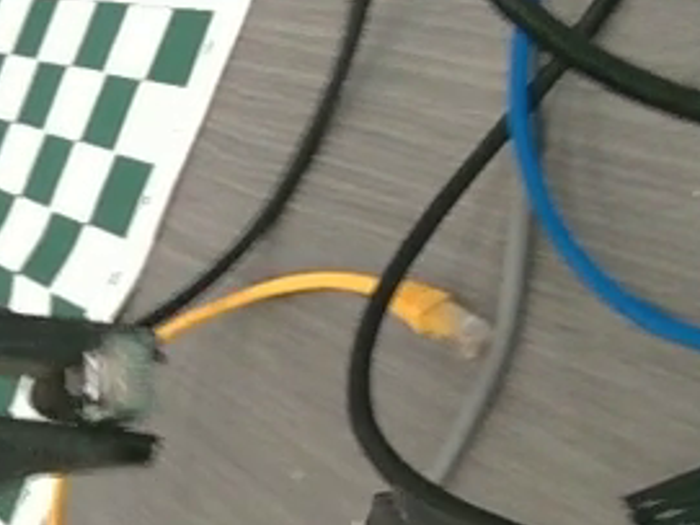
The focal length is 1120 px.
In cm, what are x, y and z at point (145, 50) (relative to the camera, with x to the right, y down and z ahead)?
(-10.1, -10.3, 54.8)

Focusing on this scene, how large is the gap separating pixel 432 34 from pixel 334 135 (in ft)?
0.170

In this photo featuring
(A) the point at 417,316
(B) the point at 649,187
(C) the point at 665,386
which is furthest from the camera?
(A) the point at 417,316

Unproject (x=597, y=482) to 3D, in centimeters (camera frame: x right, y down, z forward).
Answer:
(6.9, 6.2, 32.3)

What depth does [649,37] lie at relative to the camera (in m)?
0.361

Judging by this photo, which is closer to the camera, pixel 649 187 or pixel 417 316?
pixel 649 187

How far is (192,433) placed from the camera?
0.442 meters

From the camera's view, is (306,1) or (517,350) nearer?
(517,350)

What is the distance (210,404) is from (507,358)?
0.135 metres

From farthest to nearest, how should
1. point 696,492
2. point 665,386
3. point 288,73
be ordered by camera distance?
point 288,73 → point 665,386 → point 696,492

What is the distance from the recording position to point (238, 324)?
44.3 cm

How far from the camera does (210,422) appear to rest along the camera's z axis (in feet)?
1.428

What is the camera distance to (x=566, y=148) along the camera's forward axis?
36.8 cm

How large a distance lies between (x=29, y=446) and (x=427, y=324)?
20.1cm

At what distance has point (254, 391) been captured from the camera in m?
0.425

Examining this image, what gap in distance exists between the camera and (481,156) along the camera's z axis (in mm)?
350

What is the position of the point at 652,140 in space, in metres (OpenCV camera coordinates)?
(0.086, -0.034, 0.348)

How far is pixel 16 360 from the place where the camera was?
7.28 inches

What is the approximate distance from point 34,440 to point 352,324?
228 millimetres

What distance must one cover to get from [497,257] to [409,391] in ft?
0.170

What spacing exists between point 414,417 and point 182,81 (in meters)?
0.223

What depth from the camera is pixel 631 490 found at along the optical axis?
316mm

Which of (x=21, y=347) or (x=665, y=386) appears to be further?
(x=665, y=386)
